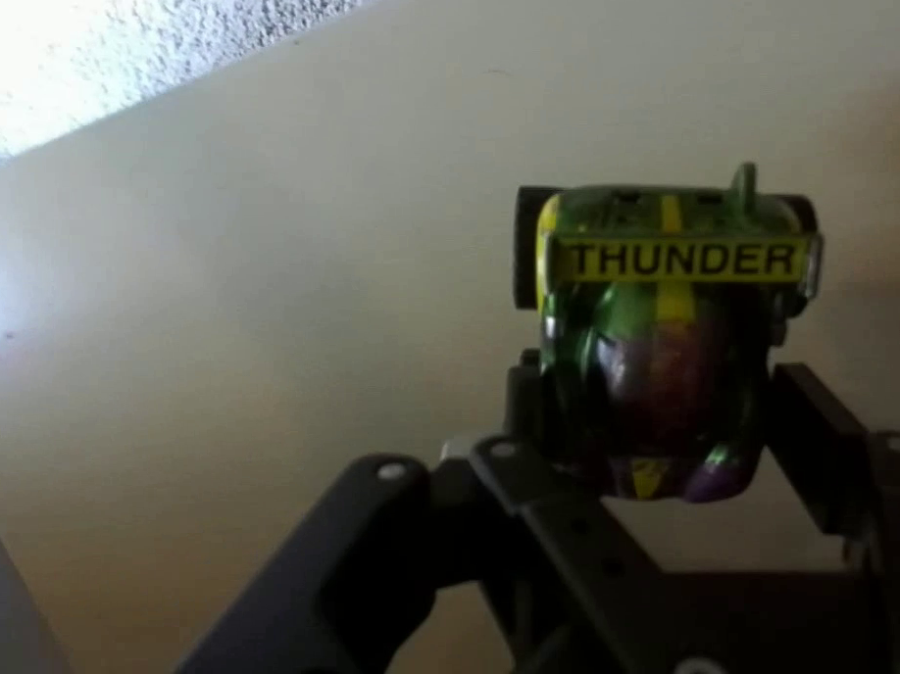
Which lies at the greater depth: the toy car at pixel (672, 340) or the stand at pixel (319, 215)? Answer in JSON. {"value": "stand"}
How broad is the toy car at pixel (672, 340)? In m, please. Answer in JSON. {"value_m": 0.049}
